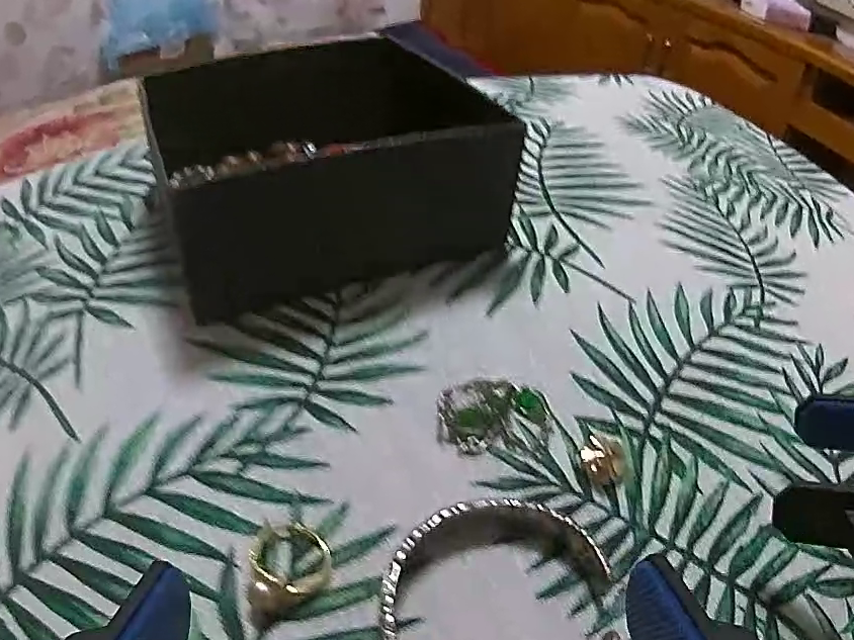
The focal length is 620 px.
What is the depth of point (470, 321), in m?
0.22
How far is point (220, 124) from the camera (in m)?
0.27
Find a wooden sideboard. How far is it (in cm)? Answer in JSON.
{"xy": [525, 14], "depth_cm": 160.4}
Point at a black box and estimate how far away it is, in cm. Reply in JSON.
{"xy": [430, 178], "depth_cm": 20.5}
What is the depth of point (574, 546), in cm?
16.0
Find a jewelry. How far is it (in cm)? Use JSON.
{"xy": [272, 593], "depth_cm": 14.4}
